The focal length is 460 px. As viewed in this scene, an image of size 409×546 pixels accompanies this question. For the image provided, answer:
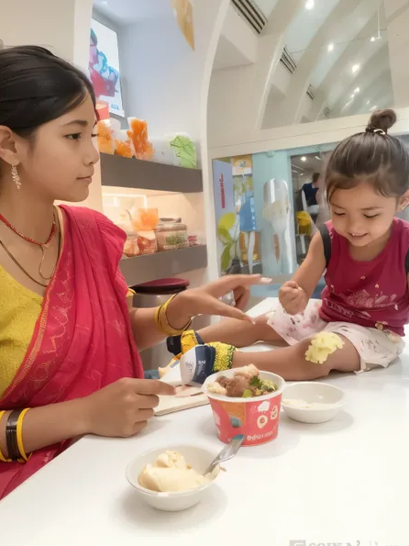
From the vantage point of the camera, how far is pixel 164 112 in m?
3.05

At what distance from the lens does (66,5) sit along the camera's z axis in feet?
4.97

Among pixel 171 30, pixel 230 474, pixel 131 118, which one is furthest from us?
pixel 171 30

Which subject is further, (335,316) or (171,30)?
(171,30)

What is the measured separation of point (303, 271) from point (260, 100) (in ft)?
9.40

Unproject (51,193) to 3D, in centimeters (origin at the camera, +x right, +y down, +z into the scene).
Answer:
(-32, -17, 96)

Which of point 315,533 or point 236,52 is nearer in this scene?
point 315,533

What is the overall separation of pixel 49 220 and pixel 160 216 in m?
2.11

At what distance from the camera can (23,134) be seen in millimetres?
900

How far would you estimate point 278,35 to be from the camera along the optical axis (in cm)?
385

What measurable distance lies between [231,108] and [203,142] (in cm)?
111

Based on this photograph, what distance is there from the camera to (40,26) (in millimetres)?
1501

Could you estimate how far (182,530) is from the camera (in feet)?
1.74

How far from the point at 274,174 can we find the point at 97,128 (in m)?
2.05

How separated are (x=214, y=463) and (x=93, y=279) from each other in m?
0.56

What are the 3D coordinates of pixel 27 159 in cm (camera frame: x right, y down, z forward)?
(-36, -23, 92)

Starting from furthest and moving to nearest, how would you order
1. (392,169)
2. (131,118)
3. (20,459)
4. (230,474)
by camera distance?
1. (131,118)
2. (392,169)
3. (20,459)
4. (230,474)

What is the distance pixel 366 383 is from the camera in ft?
3.34

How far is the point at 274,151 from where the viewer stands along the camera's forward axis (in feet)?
12.2

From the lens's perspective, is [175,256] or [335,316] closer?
[335,316]

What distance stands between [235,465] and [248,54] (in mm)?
3751

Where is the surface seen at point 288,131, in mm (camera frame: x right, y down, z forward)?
(662, -1114, 3618)

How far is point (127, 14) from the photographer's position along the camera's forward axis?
9.36 feet
